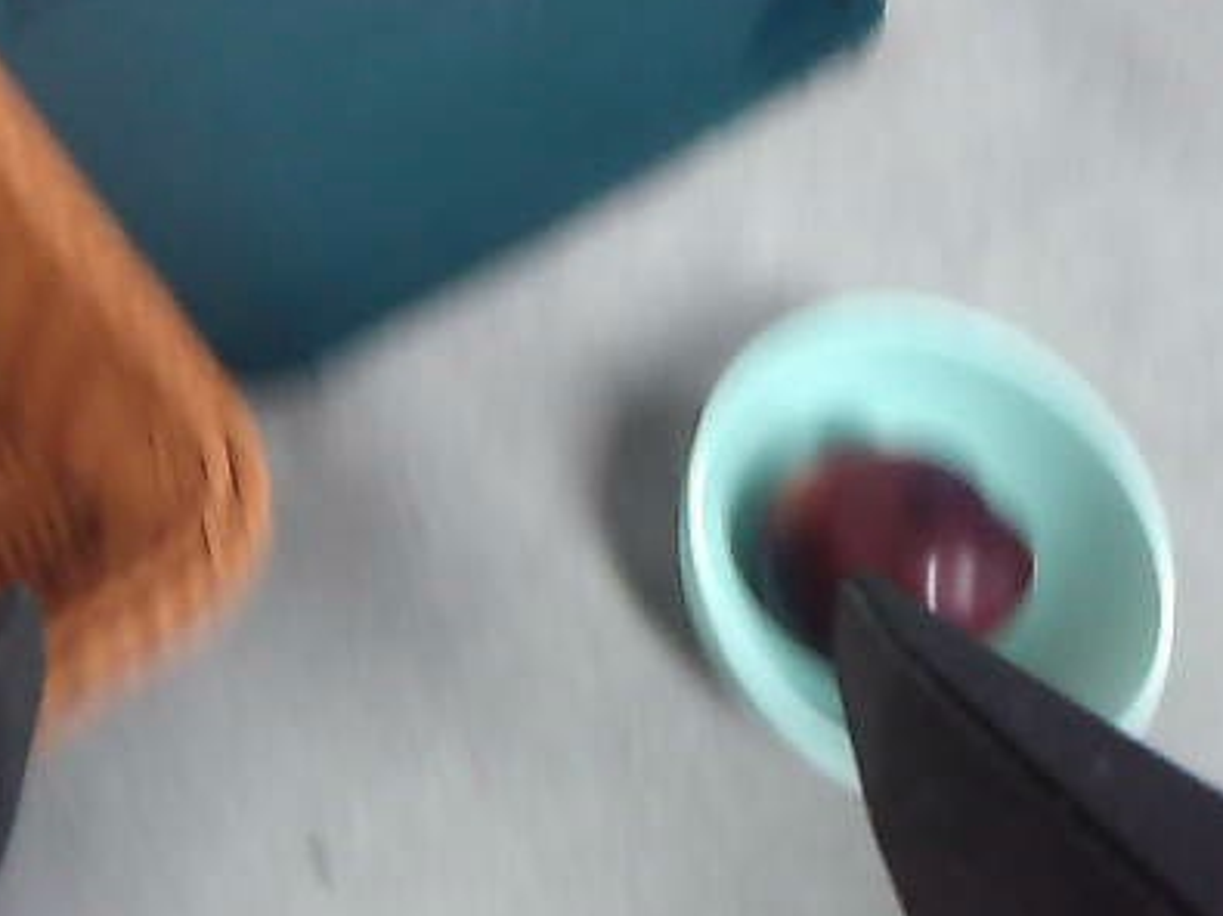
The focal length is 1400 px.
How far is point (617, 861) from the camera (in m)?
0.346
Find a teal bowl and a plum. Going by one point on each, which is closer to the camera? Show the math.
Teal bowl: at (927, 375), depth ≈ 37.5 cm
Plum: at (893, 515), depth ≈ 33.3 cm
Compare the depths: 33.3 < 37.5
Closer to the camera: plum
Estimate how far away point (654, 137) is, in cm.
43.6
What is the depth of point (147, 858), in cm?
32.8
